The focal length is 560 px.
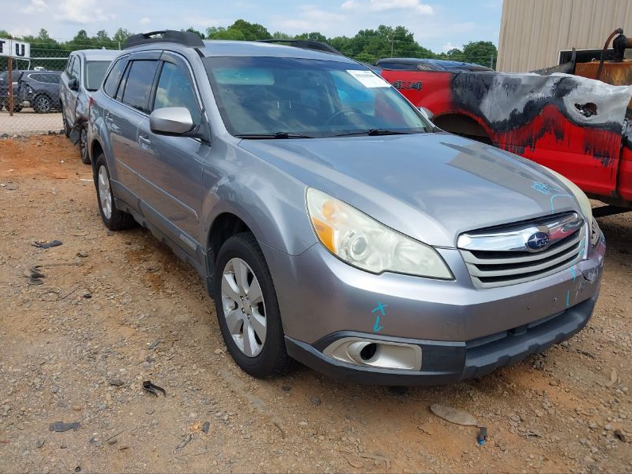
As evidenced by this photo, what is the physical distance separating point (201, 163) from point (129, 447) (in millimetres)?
1563

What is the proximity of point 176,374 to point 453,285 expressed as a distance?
1.66 meters

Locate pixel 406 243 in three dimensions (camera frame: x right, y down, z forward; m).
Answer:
(0.38, 0.03, 2.35)

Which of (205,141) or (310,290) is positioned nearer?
(310,290)

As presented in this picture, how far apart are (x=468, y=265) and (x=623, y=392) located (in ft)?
4.54

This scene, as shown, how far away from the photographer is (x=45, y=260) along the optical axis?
4849mm

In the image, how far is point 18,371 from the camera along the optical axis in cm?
312

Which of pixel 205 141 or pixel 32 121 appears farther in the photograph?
pixel 32 121

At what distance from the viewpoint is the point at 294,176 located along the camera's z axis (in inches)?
106

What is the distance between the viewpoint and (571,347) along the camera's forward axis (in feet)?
11.4

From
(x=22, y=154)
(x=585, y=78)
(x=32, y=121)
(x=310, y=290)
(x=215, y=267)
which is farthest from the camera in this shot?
(x=32, y=121)

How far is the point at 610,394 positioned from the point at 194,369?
2.25 m

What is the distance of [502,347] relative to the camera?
2.51m

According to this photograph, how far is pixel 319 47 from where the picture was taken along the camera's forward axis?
15.2 ft

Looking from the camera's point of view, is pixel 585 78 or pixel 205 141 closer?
pixel 205 141

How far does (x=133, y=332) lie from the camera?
360 centimetres

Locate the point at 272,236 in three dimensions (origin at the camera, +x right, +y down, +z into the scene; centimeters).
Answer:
(-20, 0, 258)

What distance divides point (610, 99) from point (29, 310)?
15.0 feet

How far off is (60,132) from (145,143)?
32.1 feet

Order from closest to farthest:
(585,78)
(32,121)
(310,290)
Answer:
1. (310,290)
2. (585,78)
3. (32,121)

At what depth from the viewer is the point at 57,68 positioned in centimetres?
2182

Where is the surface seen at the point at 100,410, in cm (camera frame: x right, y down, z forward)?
(-106, 86, 280)

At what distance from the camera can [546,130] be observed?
4.91 meters
